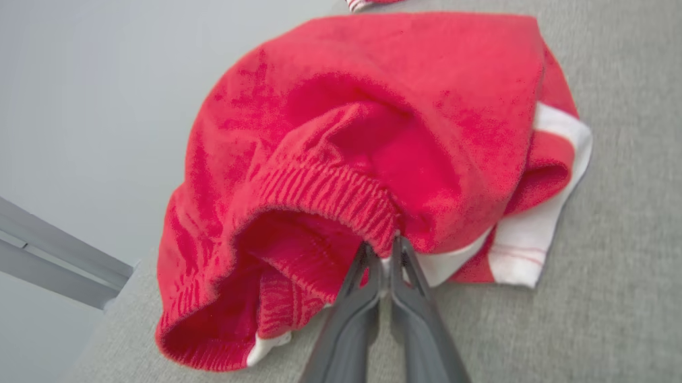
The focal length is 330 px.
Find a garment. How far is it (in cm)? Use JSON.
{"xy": [388, 124], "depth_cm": 10.8}
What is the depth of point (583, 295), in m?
0.118
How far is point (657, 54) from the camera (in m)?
0.170
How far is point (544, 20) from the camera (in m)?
0.219
